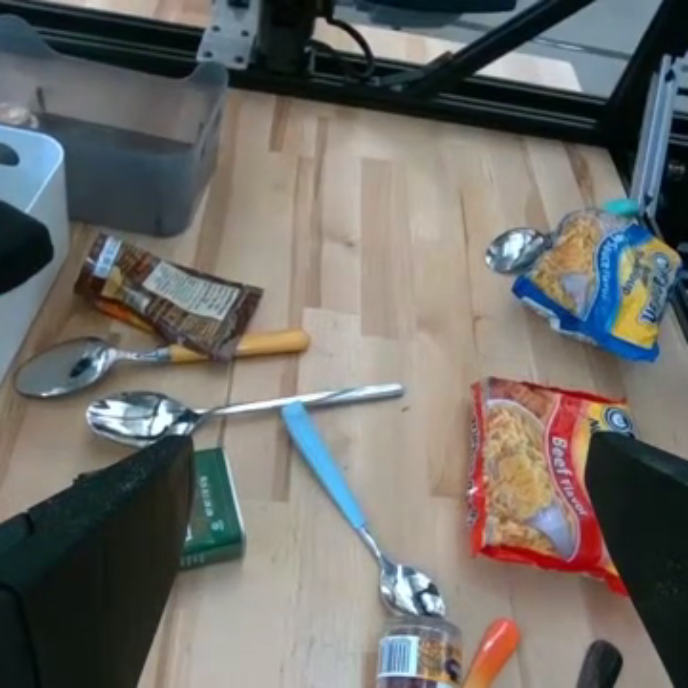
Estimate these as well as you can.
Is the white bin seen at (8, 352) beyond where the jaws end up after a 500 mm advance along their pointing direction? No
By how much, and which way, is the white bin seen at (8, 352) off to the side of the gripper? Report lengths in mm. 217 mm to the left
